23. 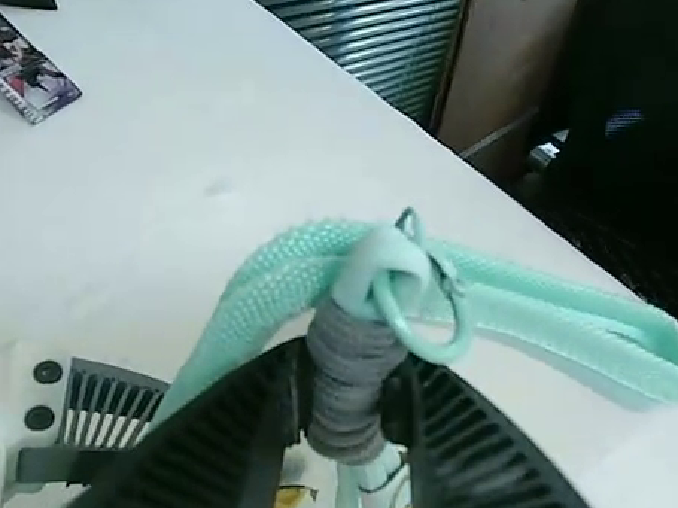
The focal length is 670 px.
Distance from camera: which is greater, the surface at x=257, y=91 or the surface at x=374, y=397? The surface at x=257, y=91.
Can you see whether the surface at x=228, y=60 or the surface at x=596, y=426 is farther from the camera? The surface at x=228, y=60.
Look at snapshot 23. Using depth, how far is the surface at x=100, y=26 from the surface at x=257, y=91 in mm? Around 137 millimeters.
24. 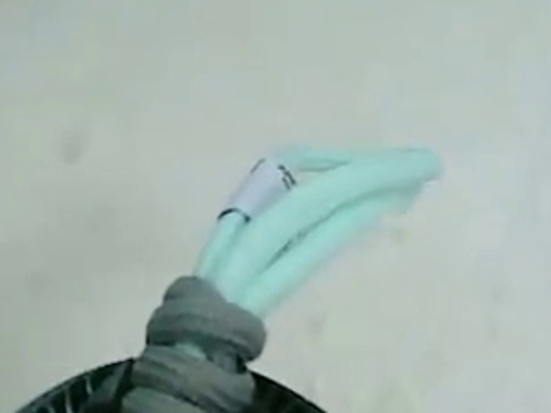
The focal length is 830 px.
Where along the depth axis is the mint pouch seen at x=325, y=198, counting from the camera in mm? Around 147 millimeters.
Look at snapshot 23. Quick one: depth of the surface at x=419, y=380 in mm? Around 121 millimeters.
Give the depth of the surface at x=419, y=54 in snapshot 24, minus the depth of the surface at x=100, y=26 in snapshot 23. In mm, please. -183 millimeters.
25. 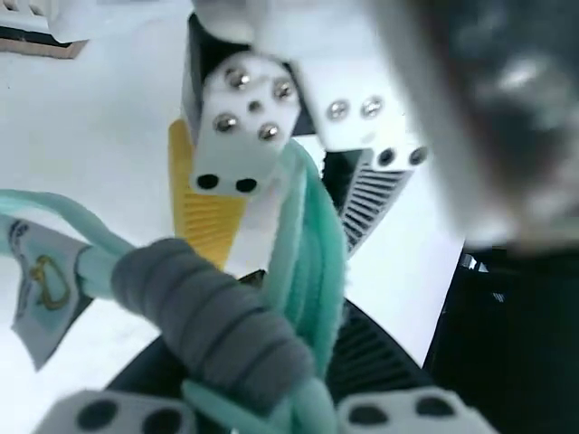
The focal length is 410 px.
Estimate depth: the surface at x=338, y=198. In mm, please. Around 148 millimeters.
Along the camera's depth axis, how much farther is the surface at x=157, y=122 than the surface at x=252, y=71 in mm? Around 172 millimeters.
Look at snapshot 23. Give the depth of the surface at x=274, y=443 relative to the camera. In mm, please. Around 111 millimeters.
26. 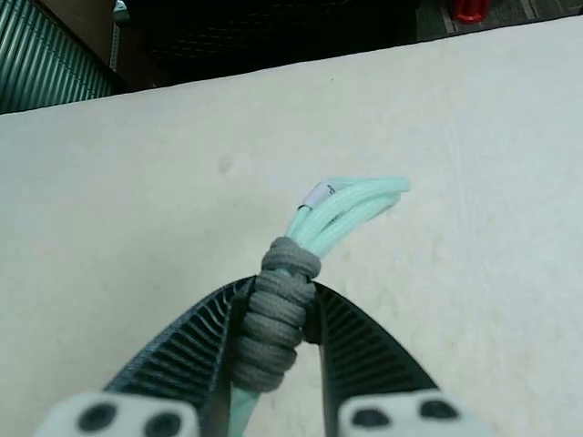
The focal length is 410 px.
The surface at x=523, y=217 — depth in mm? Around 302 millimeters.
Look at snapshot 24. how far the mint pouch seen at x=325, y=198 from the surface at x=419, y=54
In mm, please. Around 232 millimeters.
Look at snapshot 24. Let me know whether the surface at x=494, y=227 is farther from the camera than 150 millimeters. Yes.
